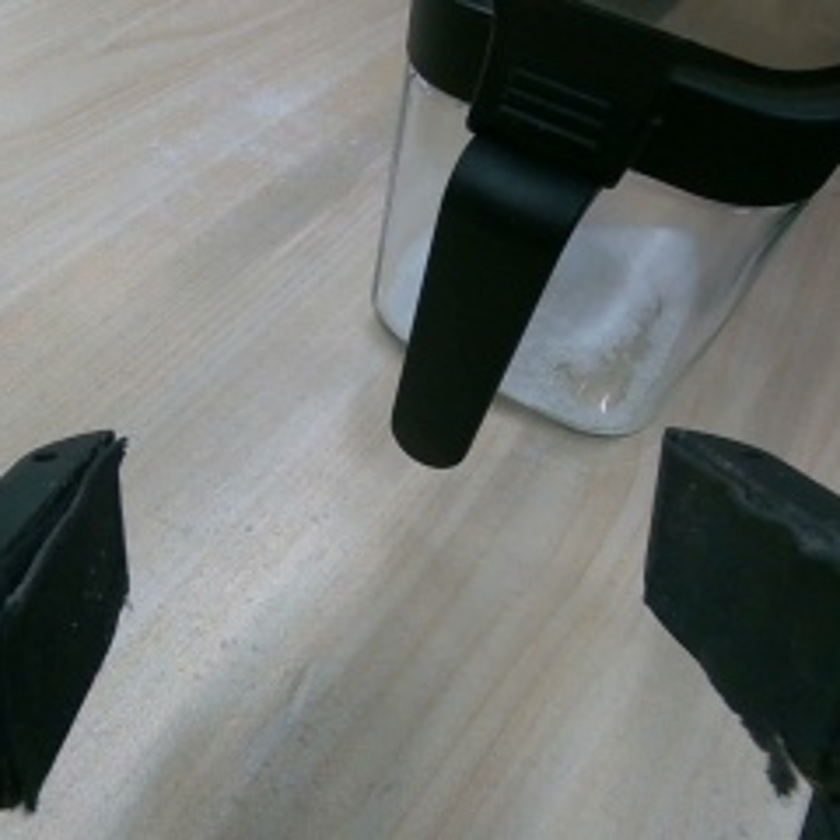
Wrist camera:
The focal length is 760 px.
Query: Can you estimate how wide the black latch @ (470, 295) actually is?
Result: 17 mm
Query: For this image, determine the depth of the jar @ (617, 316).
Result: 142 mm
